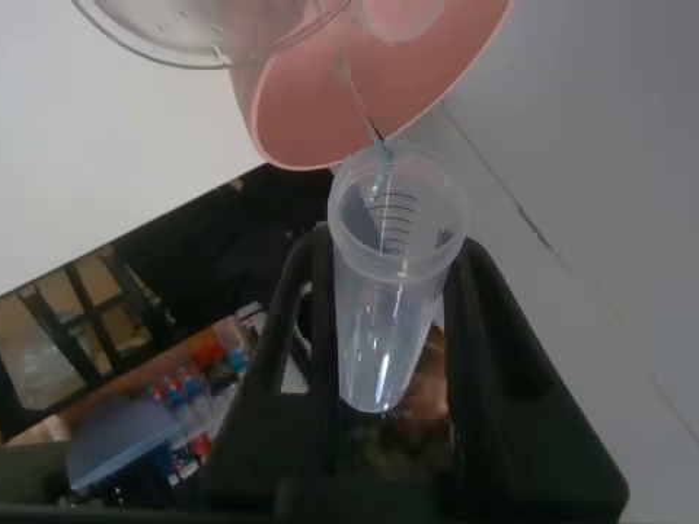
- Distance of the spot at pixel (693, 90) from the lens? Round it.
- 10 in.
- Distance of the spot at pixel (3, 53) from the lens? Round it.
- 8 in.
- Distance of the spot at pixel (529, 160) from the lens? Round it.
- 15 in.
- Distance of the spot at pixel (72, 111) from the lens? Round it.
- 9 in.
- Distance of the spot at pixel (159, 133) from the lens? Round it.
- 11 in.
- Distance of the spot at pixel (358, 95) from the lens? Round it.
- 11 in.
